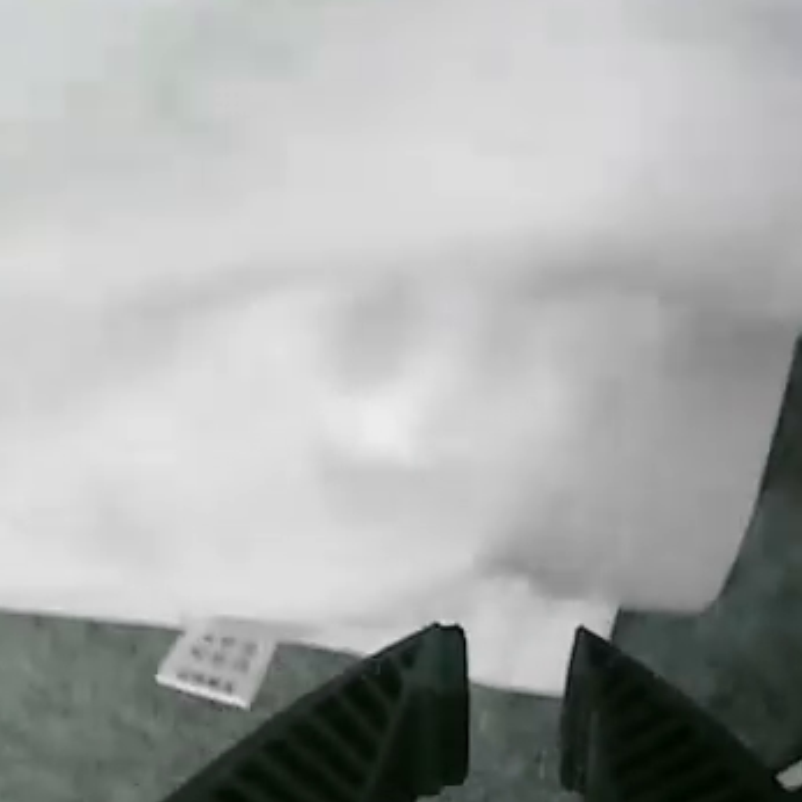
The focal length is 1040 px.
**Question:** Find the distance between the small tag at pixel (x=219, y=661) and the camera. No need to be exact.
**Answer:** 16 cm

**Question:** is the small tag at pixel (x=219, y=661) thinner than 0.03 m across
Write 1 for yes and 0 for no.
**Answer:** 1

